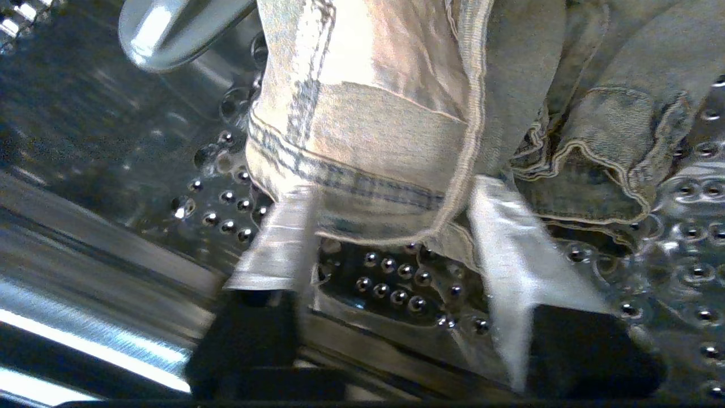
1. i need the depth for the point at x=707, y=269
(in centimetres) Reply in plain English.
Approximately 16.7 cm.
2. what's the gap in depth from the point at x=101, y=360 to the point at x=101, y=62
(in centimetres) Reply in plain English.
My estimate is 9.6 cm.
3. Report the depth value at the point at x=683, y=23. (in centimetres) Reply in plain English.
Close to 18.5 cm.
